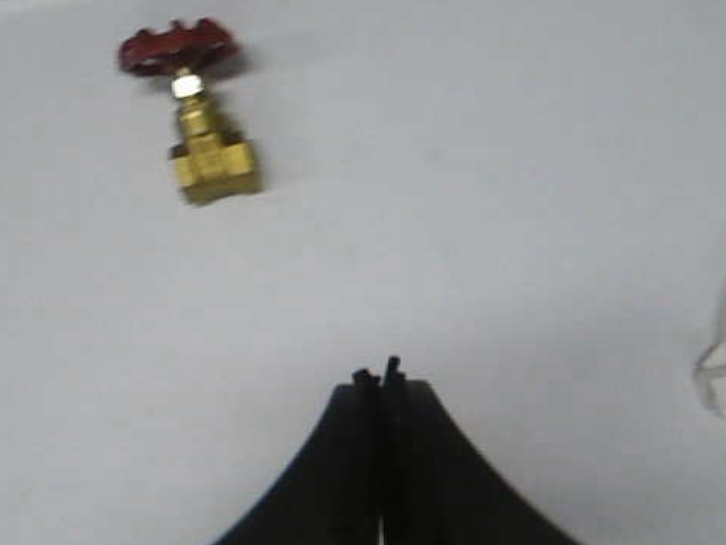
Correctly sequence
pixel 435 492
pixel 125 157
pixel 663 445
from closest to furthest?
pixel 435 492 < pixel 663 445 < pixel 125 157

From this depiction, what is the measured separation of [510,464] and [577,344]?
0.060m

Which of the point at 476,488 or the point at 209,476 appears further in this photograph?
the point at 209,476

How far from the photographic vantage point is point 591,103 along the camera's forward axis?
34.8cm

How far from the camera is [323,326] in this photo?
0.334 meters

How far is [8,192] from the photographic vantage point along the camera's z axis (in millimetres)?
347

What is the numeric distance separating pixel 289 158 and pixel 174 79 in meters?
0.065

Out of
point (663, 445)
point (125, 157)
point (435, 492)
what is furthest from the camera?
point (125, 157)

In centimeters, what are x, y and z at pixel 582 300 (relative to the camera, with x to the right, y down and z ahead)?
(9.7, 1.2, 33.3)

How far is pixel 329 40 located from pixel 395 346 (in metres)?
0.147

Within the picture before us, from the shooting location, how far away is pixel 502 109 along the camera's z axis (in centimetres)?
34.9

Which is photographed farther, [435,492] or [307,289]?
[307,289]

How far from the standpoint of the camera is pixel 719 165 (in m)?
0.342

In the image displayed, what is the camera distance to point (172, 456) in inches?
12.81

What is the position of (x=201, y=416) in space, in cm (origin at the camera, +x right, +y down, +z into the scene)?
(-7.0, 6.2, 32.8)

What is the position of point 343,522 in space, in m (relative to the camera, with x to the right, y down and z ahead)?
(-0.002, 0.026, 0.080)

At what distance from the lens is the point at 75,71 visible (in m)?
0.355

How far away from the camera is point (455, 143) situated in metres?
0.347

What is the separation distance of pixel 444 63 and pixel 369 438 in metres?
0.278

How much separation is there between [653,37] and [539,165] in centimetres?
8.3

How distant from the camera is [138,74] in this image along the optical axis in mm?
337

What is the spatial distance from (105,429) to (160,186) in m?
0.109

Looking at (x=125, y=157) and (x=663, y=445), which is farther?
(x=125, y=157)
